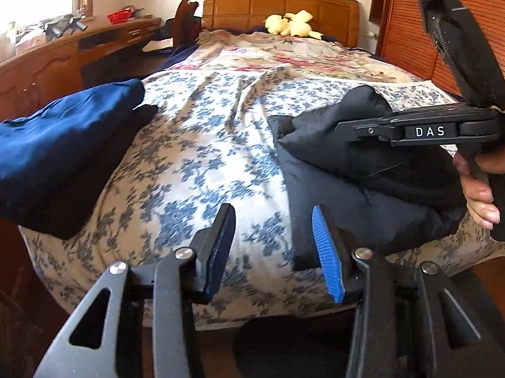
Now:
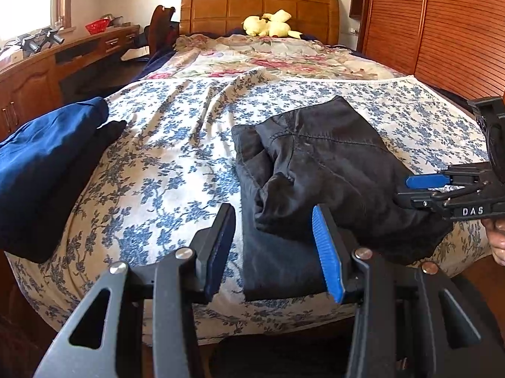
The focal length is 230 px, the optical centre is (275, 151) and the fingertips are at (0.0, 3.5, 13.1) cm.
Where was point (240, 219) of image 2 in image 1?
[285, 196]
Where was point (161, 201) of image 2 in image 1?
[203, 179]
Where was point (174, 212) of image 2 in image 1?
[219, 189]
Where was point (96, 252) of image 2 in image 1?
[132, 227]
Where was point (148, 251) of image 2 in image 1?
[192, 225]
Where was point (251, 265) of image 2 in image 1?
[302, 235]
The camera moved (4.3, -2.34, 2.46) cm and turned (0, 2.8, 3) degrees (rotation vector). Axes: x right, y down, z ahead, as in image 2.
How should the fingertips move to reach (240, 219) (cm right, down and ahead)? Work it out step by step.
In image 1: (285, 196)
Lens distortion: small
With the camera's turn undone = (285, 196) rotated by (0, -2.8, -3) degrees = (276, 196)
Disparity in x = 276 − 240 = 36 px
Pixels from centre = 276 − 275 = 1 px
Depth = (focal length × move right − pixels from centre × move ahead) ÷ disparity = (230 × 4.3 − 1 × 2.46) ÷ 36 = (989 − 2.46) ÷ 36 = 986.54 ÷ 36 = 27.4 cm
Right of the camera ≈ -4.3 cm
Down from the camera ≈ 8.5 cm
From the fingertips = (right, down, depth) − fingertips = (-4.3, 8.5, 27.4) − (0.0, 3.5, 13.1) = (-4.3, 5.0, 14.3) cm
Between the fingers? no
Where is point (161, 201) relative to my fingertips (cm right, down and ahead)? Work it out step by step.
In image 1: (203, 179)
Lens distortion: too large to triangulate
Depth by eye ≈ 28.5 cm
Right of the camera ≈ -15.9 cm
Down from the camera ≈ 7.0 cm
From the fingertips = (right, down, depth) − fingertips = (-15.9, 7.0, 28.5) − (0.0, 3.5, 13.1) = (-15.9, 3.5, 15.4) cm
Between the fingers? no
